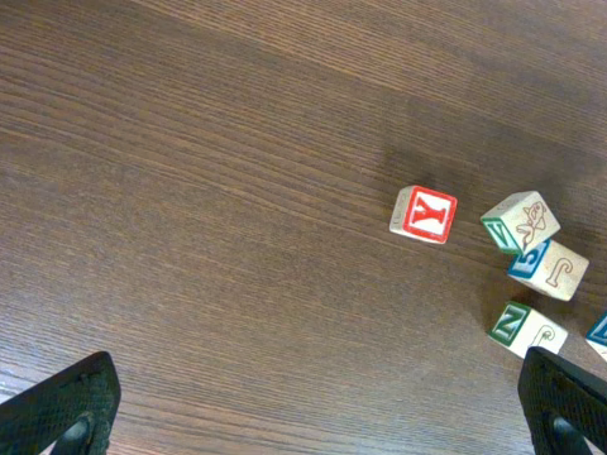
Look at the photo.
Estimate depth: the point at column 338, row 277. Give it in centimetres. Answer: That's 28.0 centimetres.
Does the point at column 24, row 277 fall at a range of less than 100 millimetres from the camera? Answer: no
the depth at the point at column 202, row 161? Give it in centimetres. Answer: Roughly 27.7 centimetres from the viewpoint.
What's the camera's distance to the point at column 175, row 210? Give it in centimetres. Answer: It's roughly 27.6 centimetres from the lens.
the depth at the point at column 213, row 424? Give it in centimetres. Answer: The camera is 27.6 centimetres from the point at column 213, row 424.
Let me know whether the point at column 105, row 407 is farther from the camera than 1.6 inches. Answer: yes
